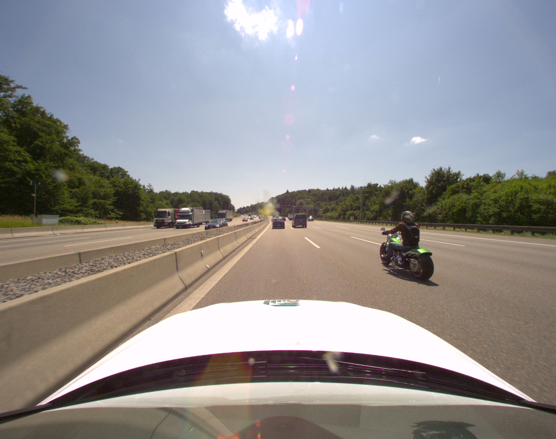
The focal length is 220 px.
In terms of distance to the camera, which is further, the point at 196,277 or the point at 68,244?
the point at 68,244

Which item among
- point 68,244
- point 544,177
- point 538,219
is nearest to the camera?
point 68,244

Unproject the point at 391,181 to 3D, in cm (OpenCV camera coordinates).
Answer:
(2469, -823, 4812)

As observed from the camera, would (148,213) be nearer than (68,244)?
No

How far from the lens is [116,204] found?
198 ft

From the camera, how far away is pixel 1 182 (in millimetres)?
32811

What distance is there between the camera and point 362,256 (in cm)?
842

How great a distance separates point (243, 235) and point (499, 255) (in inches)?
474

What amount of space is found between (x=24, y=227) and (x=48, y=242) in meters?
15.3

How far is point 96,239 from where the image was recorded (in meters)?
17.2

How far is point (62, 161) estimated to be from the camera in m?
41.0

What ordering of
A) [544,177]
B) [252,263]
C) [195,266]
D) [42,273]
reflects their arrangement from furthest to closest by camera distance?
[544,177], [252,263], [195,266], [42,273]

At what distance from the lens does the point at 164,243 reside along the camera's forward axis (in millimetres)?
8350

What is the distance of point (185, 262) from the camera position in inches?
203

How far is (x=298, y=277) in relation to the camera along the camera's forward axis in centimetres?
561

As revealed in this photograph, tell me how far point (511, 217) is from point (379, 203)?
2955 centimetres

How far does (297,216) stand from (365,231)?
11.0m

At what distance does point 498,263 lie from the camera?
6.90 metres

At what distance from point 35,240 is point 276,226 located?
21.7m

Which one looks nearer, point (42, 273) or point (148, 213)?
point (42, 273)

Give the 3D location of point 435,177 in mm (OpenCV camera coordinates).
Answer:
(25518, -6652, 35719)

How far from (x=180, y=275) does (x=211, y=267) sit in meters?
1.87

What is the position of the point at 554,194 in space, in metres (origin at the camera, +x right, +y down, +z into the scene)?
(23.40, -2.09, 18.63)
